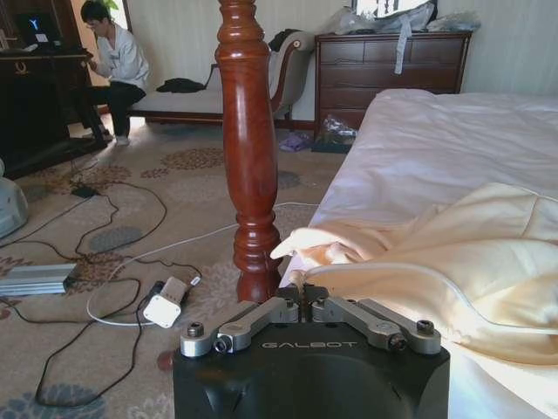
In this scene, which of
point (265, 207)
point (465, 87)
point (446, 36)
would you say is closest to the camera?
point (265, 207)

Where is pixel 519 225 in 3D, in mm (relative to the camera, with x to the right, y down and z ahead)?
(192, 10, 275)

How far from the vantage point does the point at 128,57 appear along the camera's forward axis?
3.10m

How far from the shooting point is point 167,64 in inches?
148.51

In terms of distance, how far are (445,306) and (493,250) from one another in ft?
0.18

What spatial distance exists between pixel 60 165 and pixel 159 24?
1921mm

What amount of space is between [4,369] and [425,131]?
135.9 centimetres

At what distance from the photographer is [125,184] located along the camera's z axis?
2.29 meters

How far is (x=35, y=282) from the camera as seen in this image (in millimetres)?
1279

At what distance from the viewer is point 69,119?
3352 mm

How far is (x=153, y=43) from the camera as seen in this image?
3715mm

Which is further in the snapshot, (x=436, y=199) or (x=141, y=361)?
(x=141, y=361)

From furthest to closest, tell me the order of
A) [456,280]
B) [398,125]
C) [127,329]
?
[127,329]
[398,125]
[456,280]

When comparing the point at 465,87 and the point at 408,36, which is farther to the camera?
the point at 465,87

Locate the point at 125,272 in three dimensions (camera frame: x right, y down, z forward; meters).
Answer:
(-0.640, 0.244, 1.413)

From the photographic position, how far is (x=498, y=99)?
1.31 metres

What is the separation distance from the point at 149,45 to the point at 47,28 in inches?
51.78

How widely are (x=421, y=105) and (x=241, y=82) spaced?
2.732ft

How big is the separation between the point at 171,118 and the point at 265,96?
2921 millimetres

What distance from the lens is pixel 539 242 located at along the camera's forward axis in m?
0.24

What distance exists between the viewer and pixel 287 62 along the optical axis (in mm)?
2717

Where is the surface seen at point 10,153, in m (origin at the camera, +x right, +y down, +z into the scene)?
(-1.988, -0.444, 2.497)

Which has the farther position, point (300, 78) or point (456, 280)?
point (300, 78)
